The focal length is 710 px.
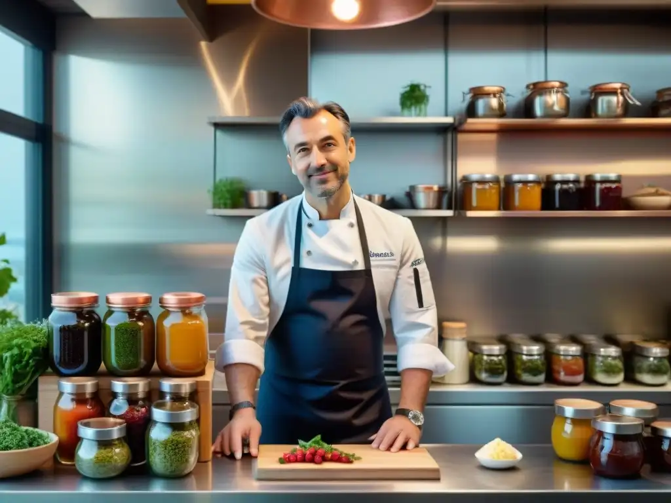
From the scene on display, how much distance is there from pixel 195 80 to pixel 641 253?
2704mm

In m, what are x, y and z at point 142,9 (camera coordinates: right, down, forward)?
(-0.93, -1.17, 3.46)

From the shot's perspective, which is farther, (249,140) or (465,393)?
(249,140)

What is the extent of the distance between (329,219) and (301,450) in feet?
3.03

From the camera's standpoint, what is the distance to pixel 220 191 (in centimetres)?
378

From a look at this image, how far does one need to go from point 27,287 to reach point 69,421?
2.57m

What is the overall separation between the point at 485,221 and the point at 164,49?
2.07 m

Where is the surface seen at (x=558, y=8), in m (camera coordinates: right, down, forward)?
(1.21, -1.32, 3.87)

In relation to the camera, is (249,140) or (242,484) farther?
(249,140)

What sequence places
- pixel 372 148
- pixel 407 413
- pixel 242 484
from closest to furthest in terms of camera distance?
pixel 242 484, pixel 407 413, pixel 372 148

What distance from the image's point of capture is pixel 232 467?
1.74 meters

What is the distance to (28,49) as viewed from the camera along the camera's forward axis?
3912 mm

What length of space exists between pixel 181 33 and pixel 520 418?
9.10ft

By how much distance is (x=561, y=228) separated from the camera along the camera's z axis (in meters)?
4.02

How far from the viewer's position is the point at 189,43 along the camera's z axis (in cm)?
406

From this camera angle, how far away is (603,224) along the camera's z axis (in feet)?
13.2

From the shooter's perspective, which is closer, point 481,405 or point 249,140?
point 481,405

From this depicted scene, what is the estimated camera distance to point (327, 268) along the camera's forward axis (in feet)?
7.84

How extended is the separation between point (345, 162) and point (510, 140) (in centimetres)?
205

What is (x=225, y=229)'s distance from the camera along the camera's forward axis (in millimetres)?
4094

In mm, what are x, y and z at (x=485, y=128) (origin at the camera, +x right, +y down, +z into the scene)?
(807, -660, 3834)

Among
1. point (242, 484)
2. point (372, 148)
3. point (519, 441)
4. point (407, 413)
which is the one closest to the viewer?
point (242, 484)

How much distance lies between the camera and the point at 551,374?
11.8 ft
